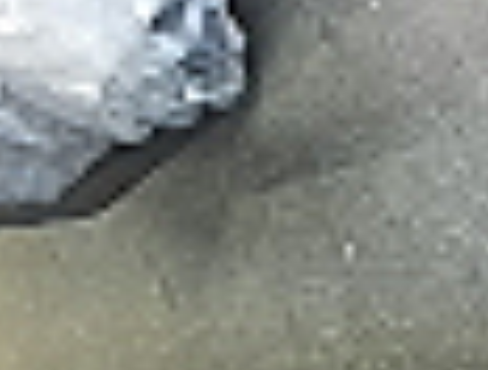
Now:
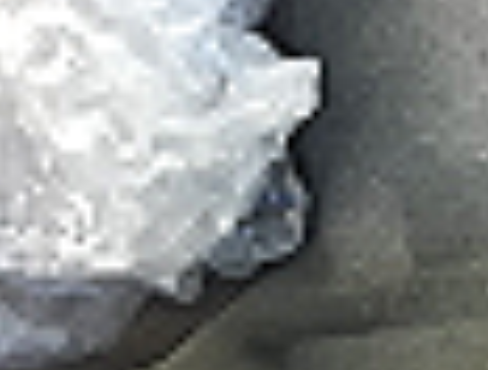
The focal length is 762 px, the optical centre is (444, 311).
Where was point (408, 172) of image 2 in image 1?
[381, 243]
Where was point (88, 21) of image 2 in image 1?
moved
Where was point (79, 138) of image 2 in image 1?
moved
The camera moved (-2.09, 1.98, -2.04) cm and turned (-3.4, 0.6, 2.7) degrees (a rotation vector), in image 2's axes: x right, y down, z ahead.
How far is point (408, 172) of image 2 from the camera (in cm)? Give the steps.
Match in image 1: (381, 243)
Lens distortion: small
Without the rotation = (381, 243) rotated by (3.4, -0.6, -2.7) degrees = (368, 200)
Disparity in x = 368 − 408 = -40 px
Pixels from centre = 368 − 444 = -76 px
Depth = (focal length × move right − pixels from centre × move ahead) / disparity = (762 × (-2.09) − (-76) × (-2.04)) / (-40) = (-1592.58 − 155.04) / (-40) = -1747.62 / (-40) = 43.7 cm
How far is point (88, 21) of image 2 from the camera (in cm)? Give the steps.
Match in image 1: it moved, so can't triangulate
Estimated depth ≈ 25.6 cm
